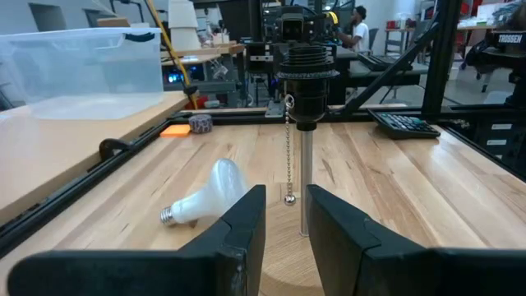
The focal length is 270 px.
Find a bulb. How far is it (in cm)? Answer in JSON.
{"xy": [210, 201], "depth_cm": 34.5}
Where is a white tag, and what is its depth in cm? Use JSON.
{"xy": [491, 142], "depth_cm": 73.9}
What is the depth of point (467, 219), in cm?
35.3
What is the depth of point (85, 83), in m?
0.847
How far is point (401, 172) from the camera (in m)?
0.479
